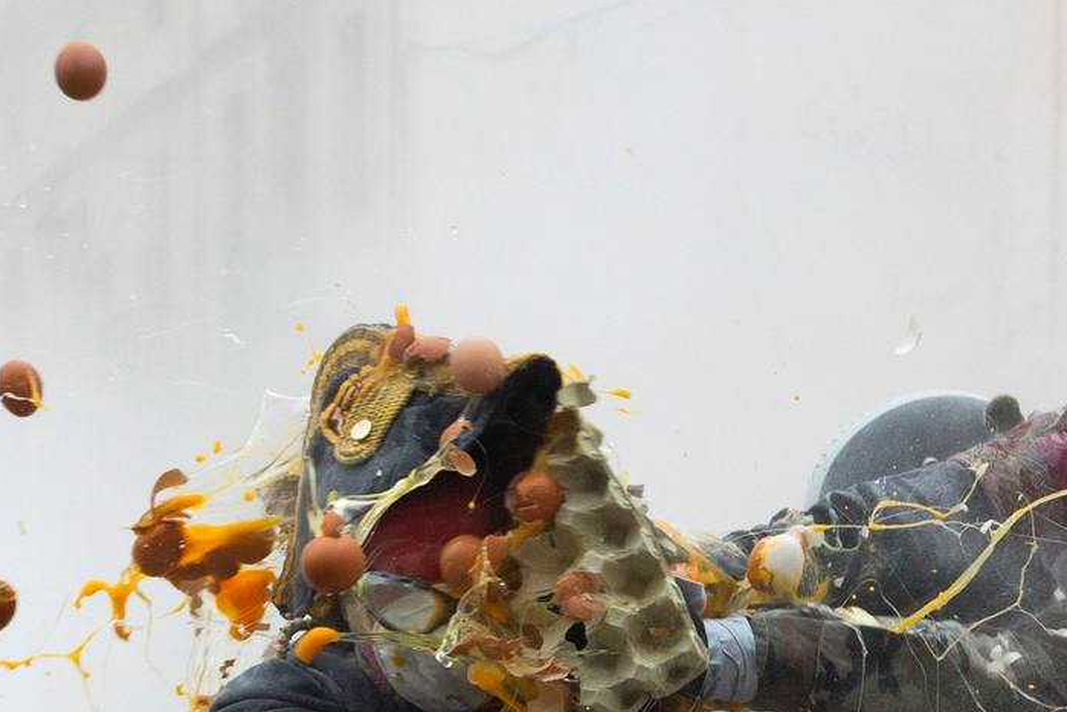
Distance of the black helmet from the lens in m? 2.78 m
